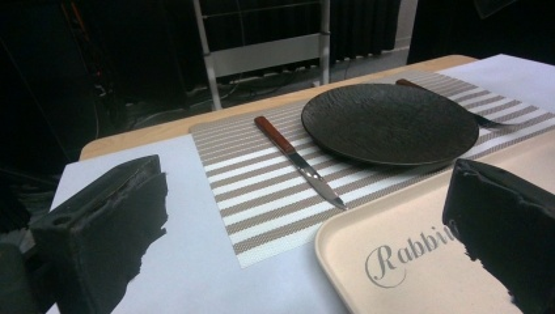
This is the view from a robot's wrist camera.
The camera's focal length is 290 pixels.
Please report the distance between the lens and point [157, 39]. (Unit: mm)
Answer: Point [157, 39] sits about 1459 millimetres away.
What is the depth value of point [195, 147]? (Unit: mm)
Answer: Maybe 376 millimetres.
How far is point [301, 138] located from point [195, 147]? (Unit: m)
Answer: ~0.140 metres
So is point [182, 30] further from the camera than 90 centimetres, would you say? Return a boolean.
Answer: true
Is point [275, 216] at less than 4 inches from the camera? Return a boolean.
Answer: false
